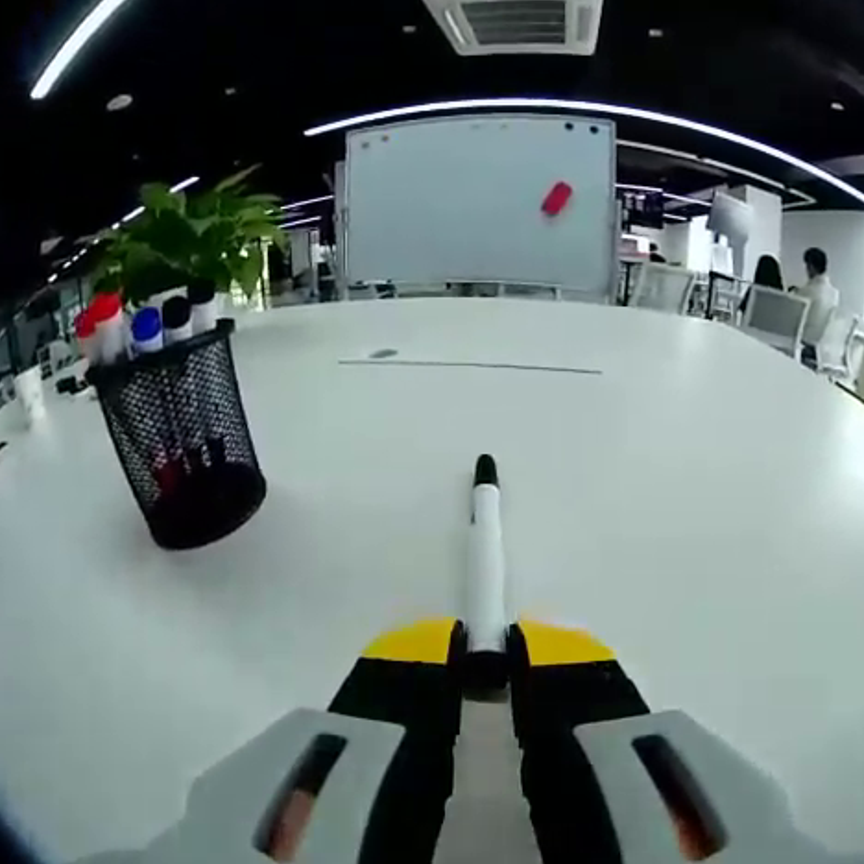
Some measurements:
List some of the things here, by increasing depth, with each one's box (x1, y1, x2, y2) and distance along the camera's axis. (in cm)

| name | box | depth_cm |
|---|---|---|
| black mesh pen holder | [87, 319, 266, 550] | 13.7 |
| red whiteboard eraser | [541, 181, 572, 216] | 99.7 |
| whiteboard | [343, 114, 617, 294] | 103.9 |
| white office chair | [740, 284, 810, 360] | 179.8 |
| white office chair | [631, 264, 696, 314] | 205.4 |
| white office chair | [709, 281, 750, 325] | 272.7 |

